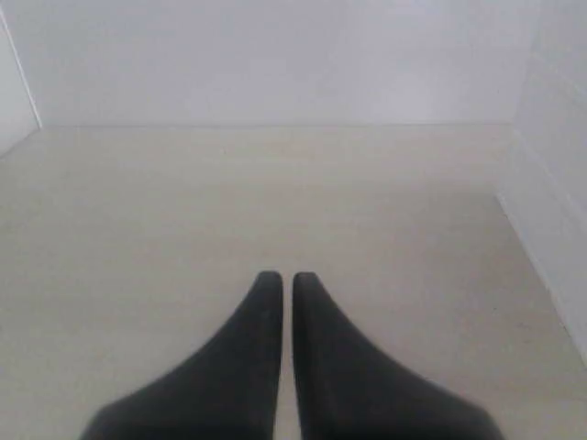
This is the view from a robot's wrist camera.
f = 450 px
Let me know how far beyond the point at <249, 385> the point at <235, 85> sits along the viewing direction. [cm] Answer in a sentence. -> The difference in camera distance, the point at <235, 85> minus the point at <249, 385>, is 48.9 centimetres.
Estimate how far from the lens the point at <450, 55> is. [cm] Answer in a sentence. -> The point at <450, 55> has a depth from the camera of 51.1 centimetres.
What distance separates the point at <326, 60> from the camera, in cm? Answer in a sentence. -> The point at <326, 60> has a depth from the camera of 52.6 centimetres.
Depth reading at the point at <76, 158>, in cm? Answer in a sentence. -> The point at <76, 158> has a depth from the camera of 52.6 centimetres.
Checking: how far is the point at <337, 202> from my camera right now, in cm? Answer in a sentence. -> The image puts the point at <337, 202> at a depth of 42.7 centimetres.
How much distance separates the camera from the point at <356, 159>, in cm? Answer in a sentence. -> The camera is separated from the point at <356, 159> by 49.3 centimetres.
